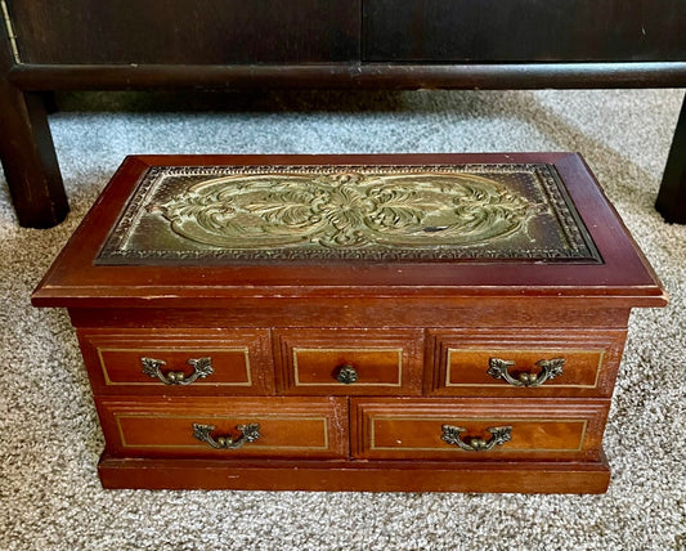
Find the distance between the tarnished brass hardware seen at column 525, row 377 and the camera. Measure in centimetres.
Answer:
61.4
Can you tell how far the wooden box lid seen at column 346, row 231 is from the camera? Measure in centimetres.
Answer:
64.4
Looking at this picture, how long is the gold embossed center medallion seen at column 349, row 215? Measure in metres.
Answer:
0.251
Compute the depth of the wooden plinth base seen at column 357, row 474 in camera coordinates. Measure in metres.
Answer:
0.654
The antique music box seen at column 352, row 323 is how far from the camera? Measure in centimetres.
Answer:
61.0
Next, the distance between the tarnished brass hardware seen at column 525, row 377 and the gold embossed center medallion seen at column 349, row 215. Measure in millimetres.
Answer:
133
